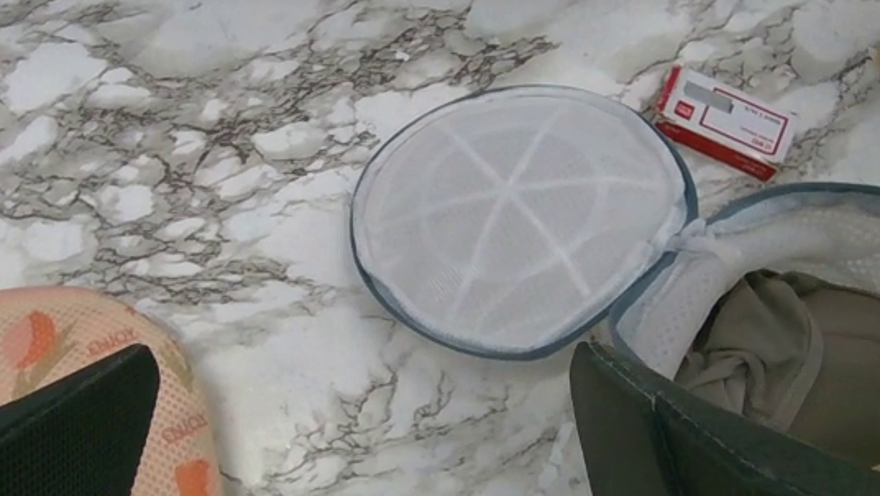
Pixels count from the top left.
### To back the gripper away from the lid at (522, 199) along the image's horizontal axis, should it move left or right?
left

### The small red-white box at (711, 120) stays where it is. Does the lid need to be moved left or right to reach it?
right

